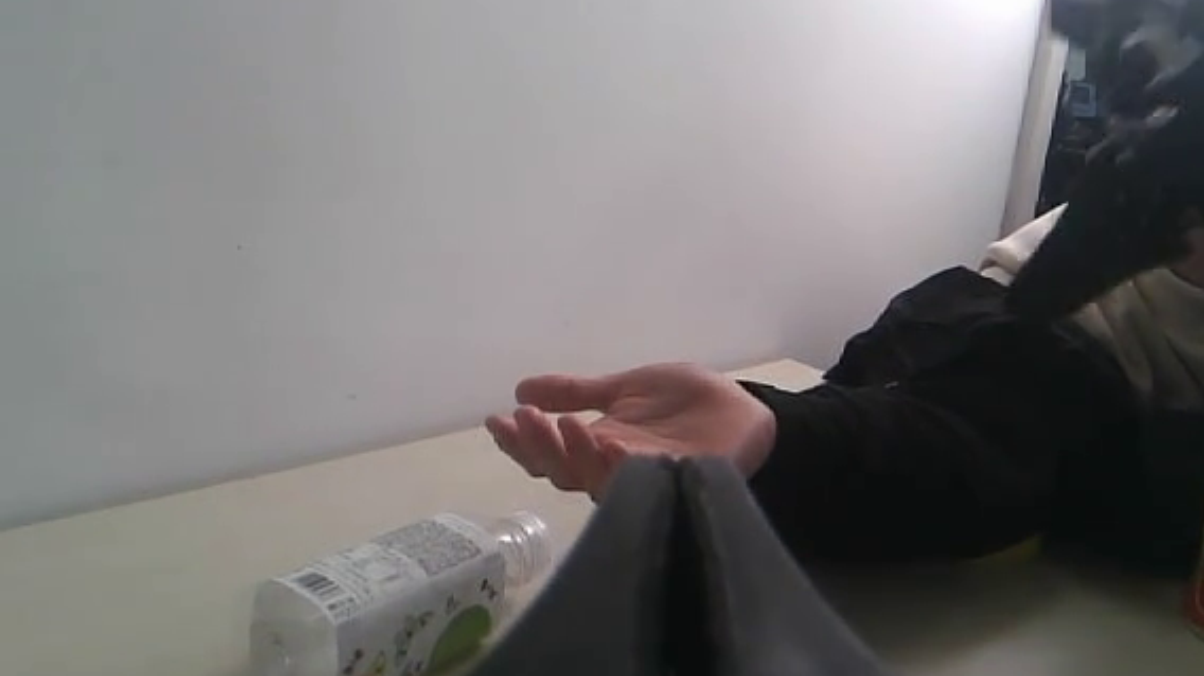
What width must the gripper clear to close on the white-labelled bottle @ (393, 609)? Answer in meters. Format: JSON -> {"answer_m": 0.072}
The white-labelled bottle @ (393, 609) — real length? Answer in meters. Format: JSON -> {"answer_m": 0.171}
